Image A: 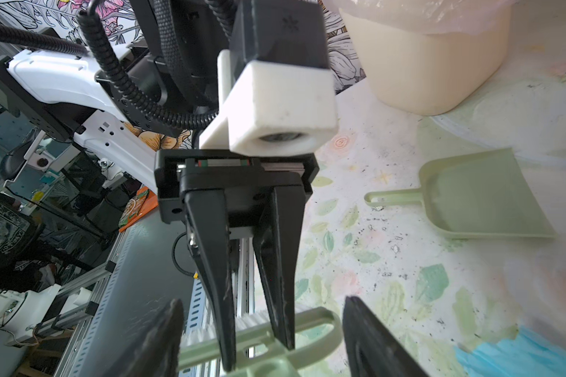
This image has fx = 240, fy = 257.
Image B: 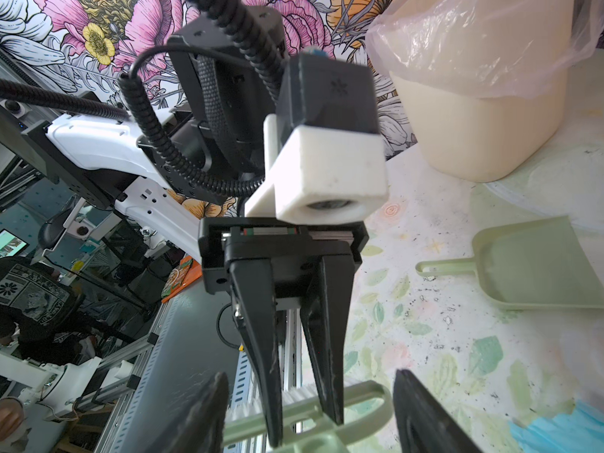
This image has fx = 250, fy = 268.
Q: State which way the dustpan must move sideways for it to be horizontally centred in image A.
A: left
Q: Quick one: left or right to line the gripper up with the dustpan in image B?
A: right
